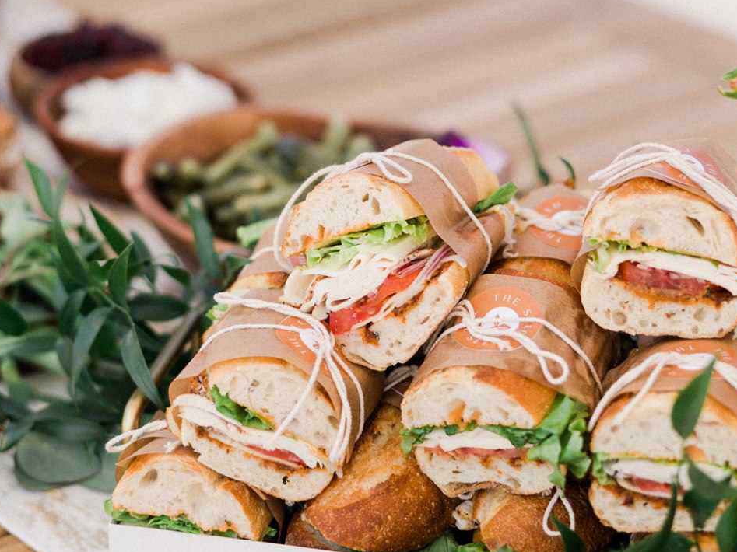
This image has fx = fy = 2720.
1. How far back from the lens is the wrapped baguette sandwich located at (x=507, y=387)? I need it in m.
1.27 metres or so.
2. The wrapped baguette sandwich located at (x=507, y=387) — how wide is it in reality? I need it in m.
It measures about 0.08 metres.
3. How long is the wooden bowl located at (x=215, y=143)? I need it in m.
I'd say 0.19 metres.
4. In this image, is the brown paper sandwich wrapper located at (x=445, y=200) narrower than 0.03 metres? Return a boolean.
False
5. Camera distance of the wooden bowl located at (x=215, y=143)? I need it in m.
Approximately 1.72 metres.
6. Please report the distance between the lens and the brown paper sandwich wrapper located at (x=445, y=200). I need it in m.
1.36 metres, roughly.
